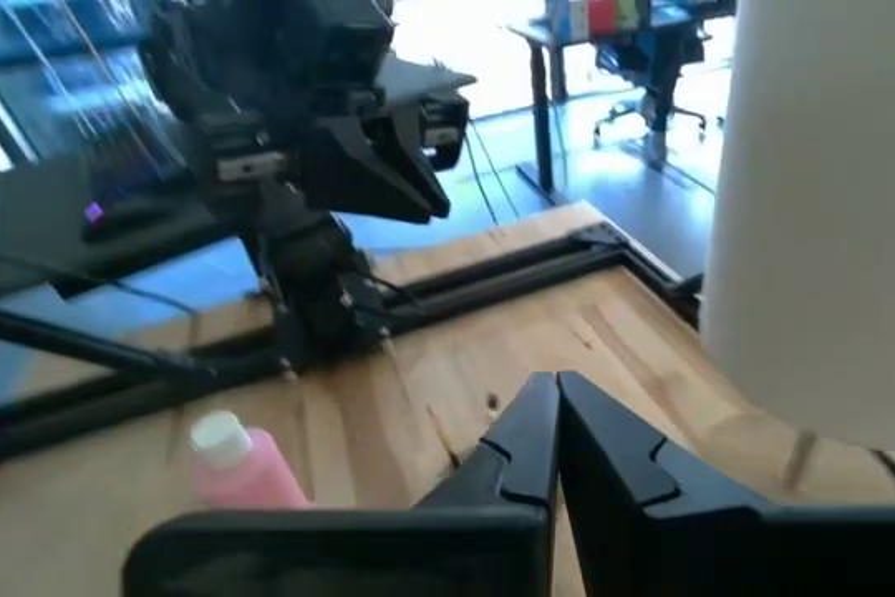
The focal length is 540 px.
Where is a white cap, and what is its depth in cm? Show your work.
Pixel: (221, 438)
Opposite edges: (200, 419), (241, 460)
Span in pixels = sqrt((241 - 200)^2 + (460 - 419)^2) = 58 px
Physical span ≈ 3.4 cm
Depth = focal length * physical span / span in pixels = 540 * 3.4 / 58 = 31.7 cm
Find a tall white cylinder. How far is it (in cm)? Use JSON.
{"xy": [869, 332], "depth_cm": 21.4}
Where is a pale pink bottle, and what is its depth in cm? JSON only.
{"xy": [242, 473], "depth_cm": 30.9}
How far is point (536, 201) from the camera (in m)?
2.68
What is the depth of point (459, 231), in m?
2.53
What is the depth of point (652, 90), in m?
2.84
